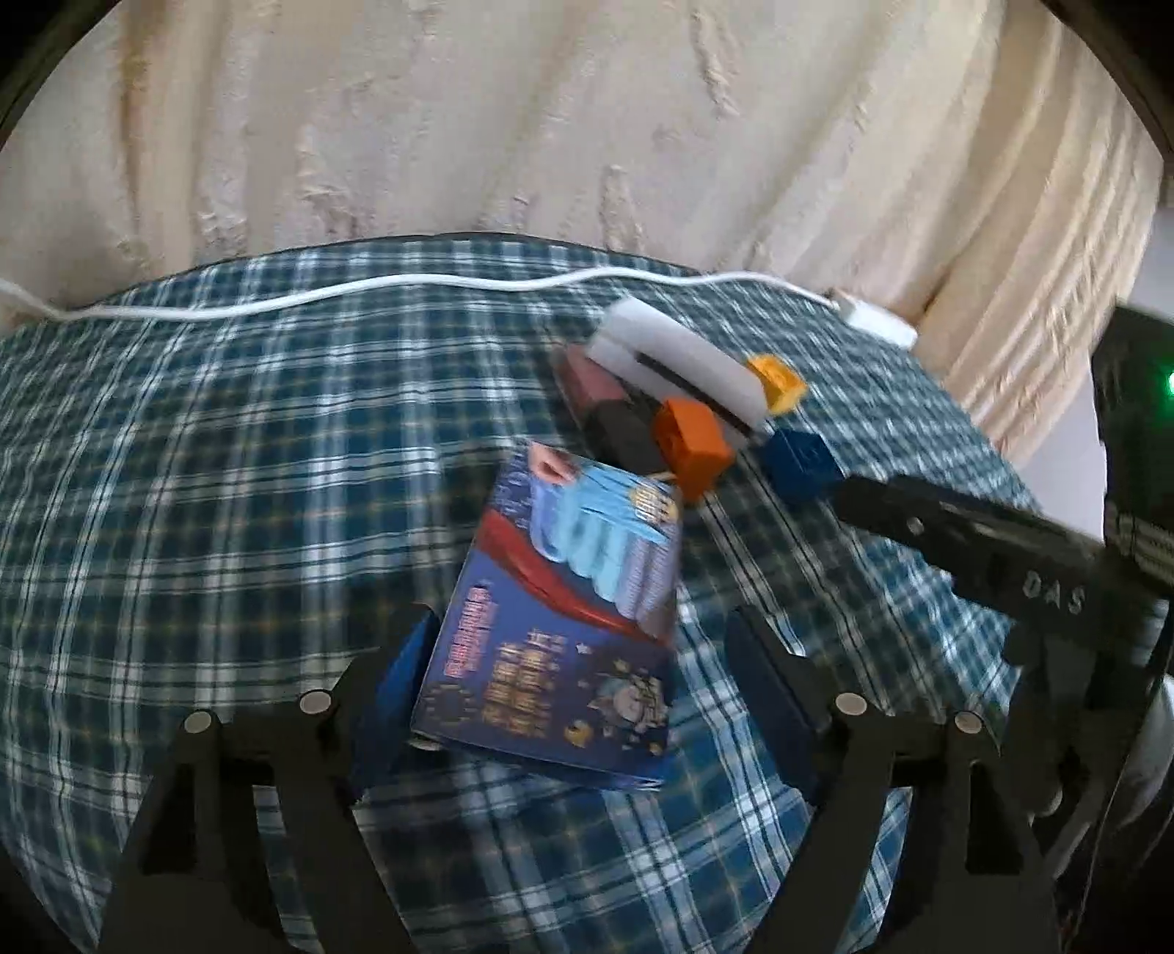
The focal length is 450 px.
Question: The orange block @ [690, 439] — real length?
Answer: 3.9 centimeters

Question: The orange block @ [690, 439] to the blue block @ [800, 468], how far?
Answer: 6.4 centimeters

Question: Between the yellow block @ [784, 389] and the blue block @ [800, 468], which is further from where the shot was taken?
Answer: The yellow block

